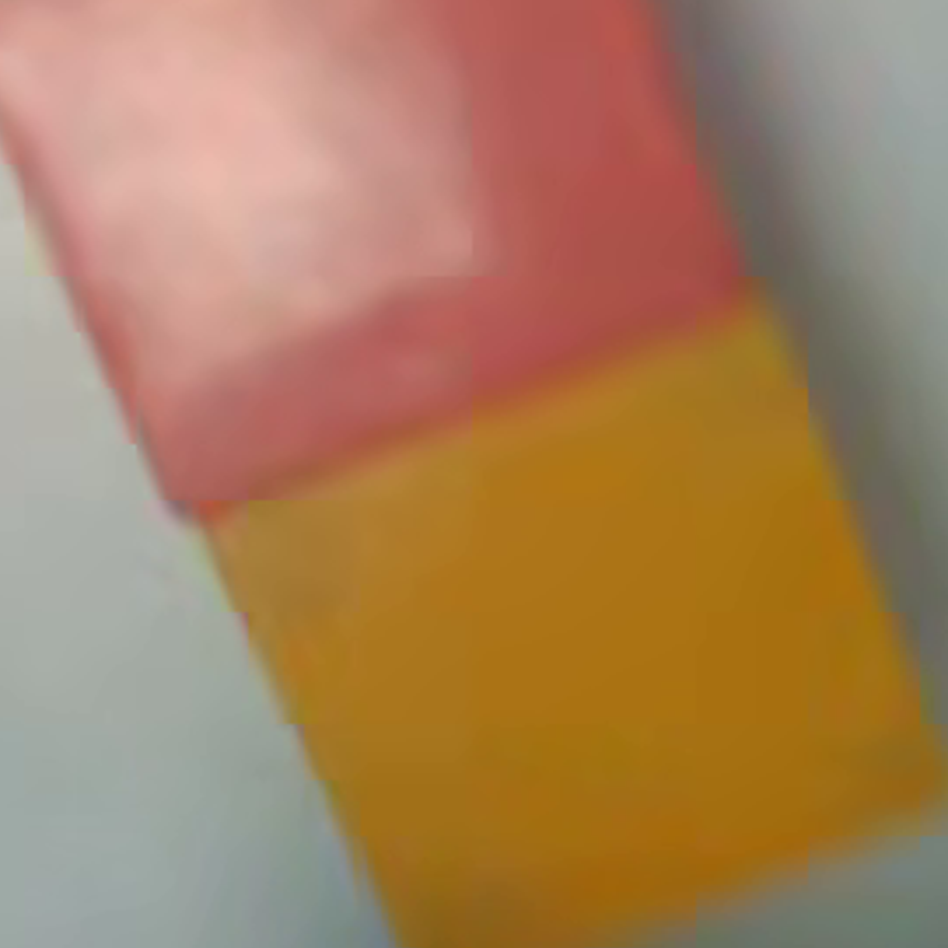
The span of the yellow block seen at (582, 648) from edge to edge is 0.037 m.
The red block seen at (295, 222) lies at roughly 0.125 m from the camera.
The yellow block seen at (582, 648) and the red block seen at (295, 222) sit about 0.031 m from each other.
